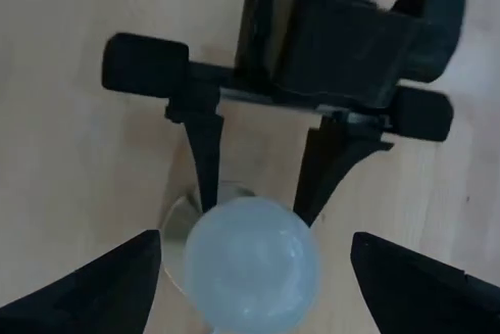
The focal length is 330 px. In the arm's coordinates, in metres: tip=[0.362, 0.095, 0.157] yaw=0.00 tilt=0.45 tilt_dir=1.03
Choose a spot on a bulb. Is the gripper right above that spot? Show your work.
Bulb: at (251, 266)
Spot straight below the gripper: (237, 233)
Error right in the image: about 0.005 m
Error up in the image: about -0.013 m
Image right, in the arm's axes = (cos(yaw), sin(yaw)) = (cos(0.00), sin(0.00)) = (1.000, 0.000)
Image up, in the arm's axes = (-sin(yaw), cos(yaw)) = (0.000, 1.000)
Move = error right * image right + error up * image up = 0.005 * (1.000, 0.000) + (-0.013) * (0.000, 1.000) = (0.005, -0.013) m
New position = tip + move = (0.362, 0.095) + (0.005, -0.013) = (0.367, 0.082) m
Length of the move = sqrt(0.005^2 + (-0.013)^2) = 0.014 m
Lined up (within 0.02 m)? 0.014 < 0.02, so yes
